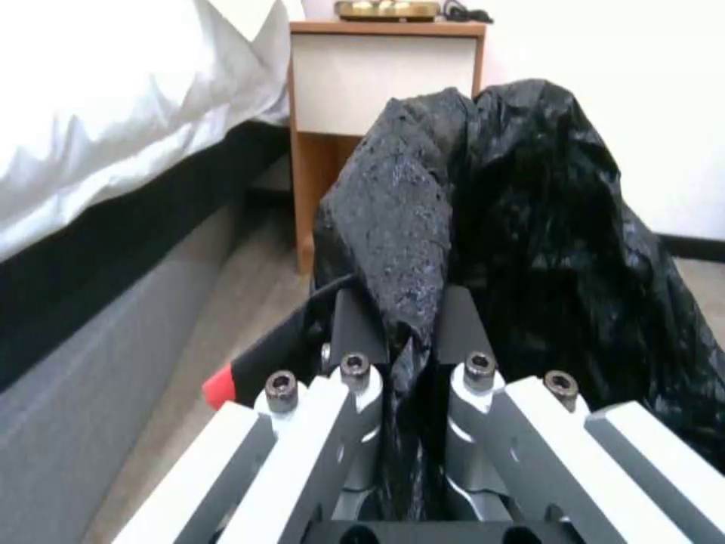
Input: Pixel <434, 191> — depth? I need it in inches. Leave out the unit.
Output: 4.9
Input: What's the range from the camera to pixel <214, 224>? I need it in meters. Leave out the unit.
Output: 0.869
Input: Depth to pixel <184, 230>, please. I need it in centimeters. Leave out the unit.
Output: 64.5
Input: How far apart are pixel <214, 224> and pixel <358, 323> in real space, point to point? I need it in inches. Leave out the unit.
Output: 33.2
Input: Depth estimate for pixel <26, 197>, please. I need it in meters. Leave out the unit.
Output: 0.330
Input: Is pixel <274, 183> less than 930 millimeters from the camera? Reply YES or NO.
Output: NO
